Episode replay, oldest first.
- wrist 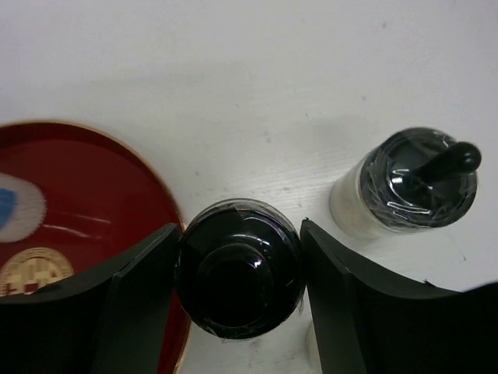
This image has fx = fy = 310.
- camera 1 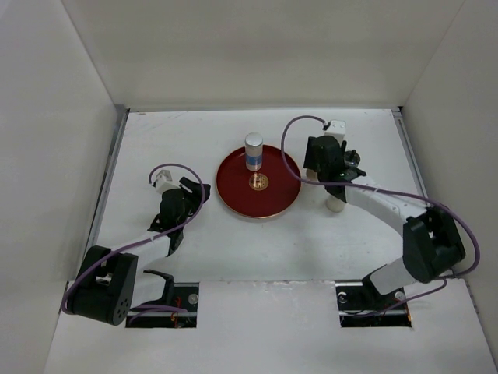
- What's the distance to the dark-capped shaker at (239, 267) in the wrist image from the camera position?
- ~0.107 m
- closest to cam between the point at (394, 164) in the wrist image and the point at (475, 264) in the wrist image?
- The point at (394, 164) in the wrist image
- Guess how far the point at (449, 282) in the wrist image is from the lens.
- ~0.267 m
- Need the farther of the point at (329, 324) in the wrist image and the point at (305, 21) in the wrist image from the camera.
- The point at (305, 21) in the wrist image
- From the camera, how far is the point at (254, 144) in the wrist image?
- ~0.298 m
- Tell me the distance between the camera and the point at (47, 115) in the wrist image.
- ~0.309 m
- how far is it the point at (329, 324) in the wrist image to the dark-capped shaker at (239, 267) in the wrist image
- ~0.034 m
